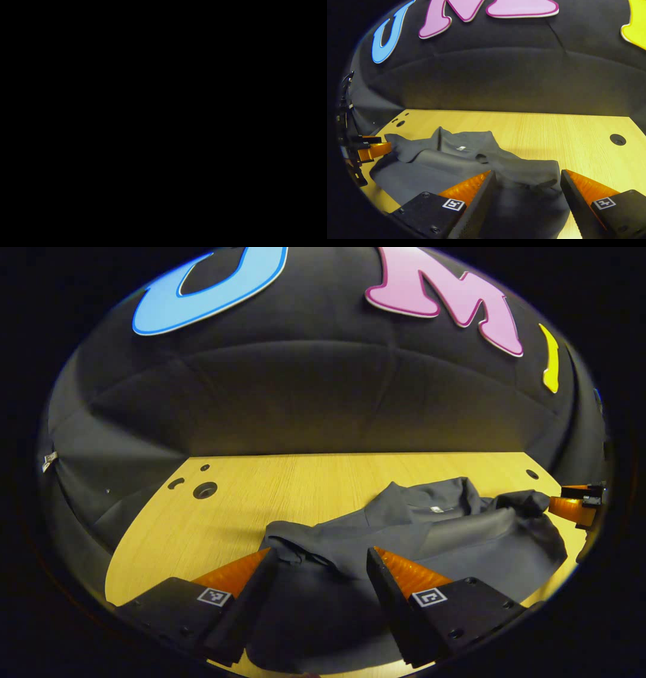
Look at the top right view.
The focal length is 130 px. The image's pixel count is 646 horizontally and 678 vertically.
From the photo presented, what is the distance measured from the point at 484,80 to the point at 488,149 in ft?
0.677

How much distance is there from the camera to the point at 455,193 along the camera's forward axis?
9.7 centimetres

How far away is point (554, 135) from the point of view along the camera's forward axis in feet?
0.983

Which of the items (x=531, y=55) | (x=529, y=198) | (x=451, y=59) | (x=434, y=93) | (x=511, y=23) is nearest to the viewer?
(x=529, y=198)

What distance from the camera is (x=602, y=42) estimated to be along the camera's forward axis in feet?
0.473

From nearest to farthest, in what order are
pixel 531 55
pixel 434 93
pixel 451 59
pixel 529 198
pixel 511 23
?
pixel 529 198 < pixel 511 23 < pixel 531 55 < pixel 451 59 < pixel 434 93

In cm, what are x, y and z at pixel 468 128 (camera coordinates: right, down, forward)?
(-5.8, 3.3, 39.9)

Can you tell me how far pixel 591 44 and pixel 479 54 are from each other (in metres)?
0.266

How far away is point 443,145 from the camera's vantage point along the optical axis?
339 mm

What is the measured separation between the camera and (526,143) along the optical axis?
0.301 metres

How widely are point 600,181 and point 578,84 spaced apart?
0.273m

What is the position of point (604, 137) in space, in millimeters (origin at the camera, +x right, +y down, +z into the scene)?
(310, 58, 238)

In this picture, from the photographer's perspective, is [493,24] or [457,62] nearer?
[493,24]

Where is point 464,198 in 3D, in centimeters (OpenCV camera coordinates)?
(-2.4, 7.2, 8.9)

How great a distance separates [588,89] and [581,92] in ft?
0.070

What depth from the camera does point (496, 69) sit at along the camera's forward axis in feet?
1.008

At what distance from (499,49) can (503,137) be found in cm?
25.1

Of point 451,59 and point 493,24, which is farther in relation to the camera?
point 451,59

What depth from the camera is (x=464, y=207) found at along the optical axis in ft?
0.240

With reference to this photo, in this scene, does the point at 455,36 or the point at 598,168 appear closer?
the point at 598,168

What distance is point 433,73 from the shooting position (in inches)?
14.55

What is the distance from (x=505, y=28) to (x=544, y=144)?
0.320m

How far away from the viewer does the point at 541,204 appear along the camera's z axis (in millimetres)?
149
